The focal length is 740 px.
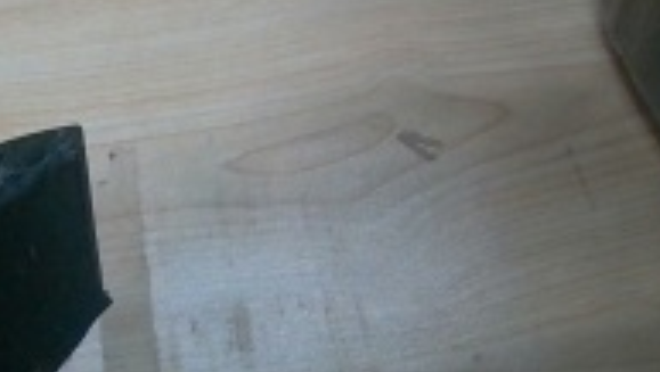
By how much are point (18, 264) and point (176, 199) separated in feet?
0.260

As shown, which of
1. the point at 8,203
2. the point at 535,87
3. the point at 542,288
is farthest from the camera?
the point at 535,87

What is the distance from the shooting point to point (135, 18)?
0.576 feet

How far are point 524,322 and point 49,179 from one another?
9.2cm

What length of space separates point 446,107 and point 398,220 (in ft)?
0.095

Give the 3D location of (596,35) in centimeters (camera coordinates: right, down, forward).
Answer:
(6.3, -3.5, 16.7)

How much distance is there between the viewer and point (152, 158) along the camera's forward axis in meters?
0.158

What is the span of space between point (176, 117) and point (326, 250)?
0.045 m

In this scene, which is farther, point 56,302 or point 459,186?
point 459,186

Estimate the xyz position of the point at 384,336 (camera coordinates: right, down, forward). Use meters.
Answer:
(0.010, 0.028, 0.139)

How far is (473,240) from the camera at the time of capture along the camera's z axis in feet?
0.479

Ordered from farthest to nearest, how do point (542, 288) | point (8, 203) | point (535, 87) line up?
point (535, 87), point (542, 288), point (8, 203)

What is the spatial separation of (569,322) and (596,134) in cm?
4.3

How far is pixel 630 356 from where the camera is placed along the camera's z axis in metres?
0.134

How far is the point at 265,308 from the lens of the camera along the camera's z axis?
0.142 meters

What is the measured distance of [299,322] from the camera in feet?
0.461

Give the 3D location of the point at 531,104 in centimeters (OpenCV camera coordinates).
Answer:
(4.5, -1.8, 16.0)

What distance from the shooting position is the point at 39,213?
0.253 ft

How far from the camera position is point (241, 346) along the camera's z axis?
139 millimetres

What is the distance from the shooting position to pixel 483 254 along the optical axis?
0.475 feet

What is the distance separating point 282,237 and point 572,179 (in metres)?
0.061

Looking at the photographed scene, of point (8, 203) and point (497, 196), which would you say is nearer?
point (8, 203)

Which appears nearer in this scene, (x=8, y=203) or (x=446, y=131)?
(x=8, y=203)
